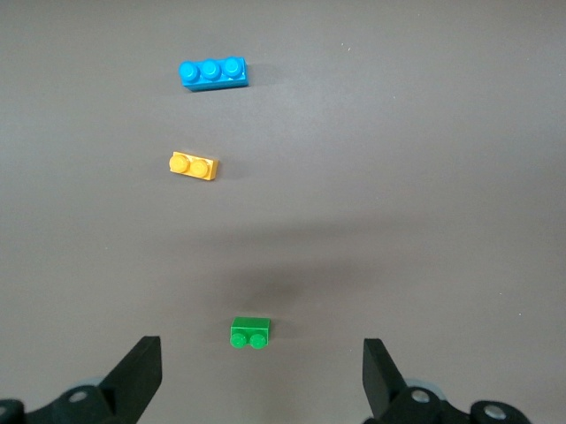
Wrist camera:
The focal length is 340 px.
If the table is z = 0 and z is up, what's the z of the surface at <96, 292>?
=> 0.0 inches
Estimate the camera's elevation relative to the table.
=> 22.0 inches
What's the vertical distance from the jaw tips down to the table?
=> 16.0 inches
